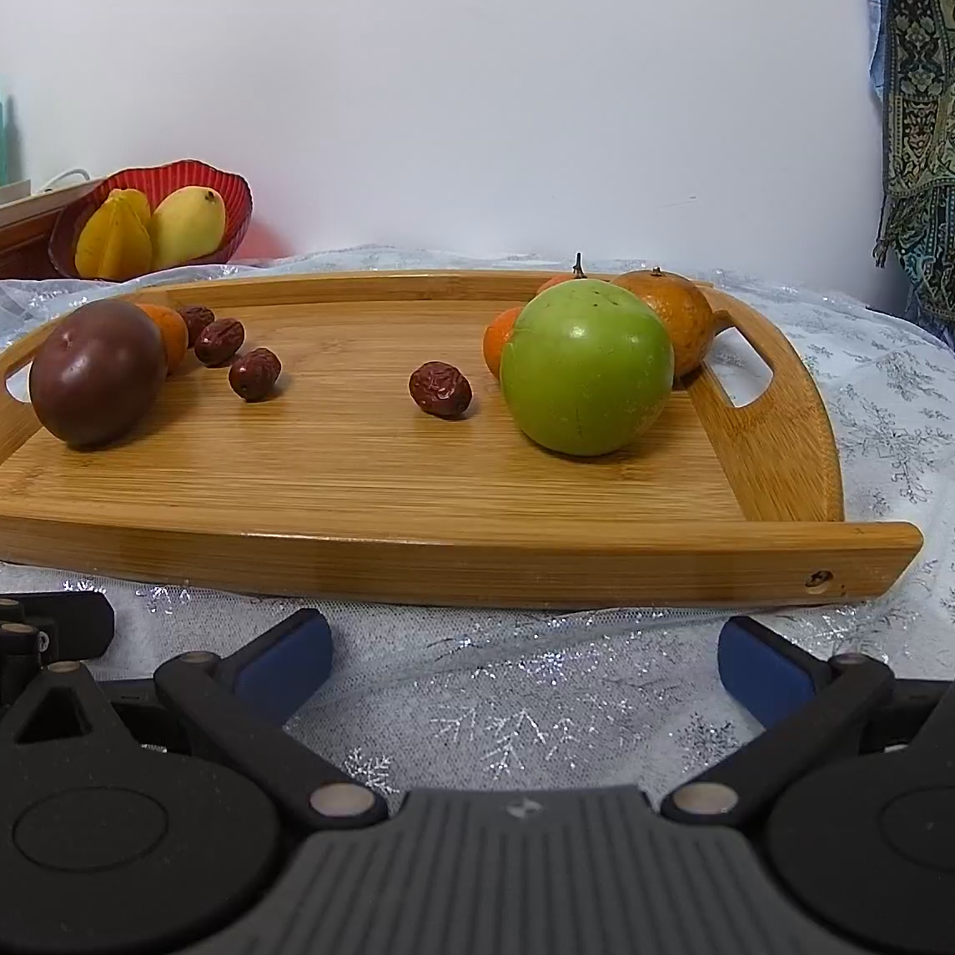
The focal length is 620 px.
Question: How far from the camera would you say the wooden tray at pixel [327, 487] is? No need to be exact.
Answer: Around 20 cm

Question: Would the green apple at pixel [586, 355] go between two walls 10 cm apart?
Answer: Yep

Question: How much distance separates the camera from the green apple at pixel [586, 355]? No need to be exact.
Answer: Around 19 cm

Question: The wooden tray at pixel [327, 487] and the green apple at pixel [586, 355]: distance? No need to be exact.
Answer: Around 9 cm

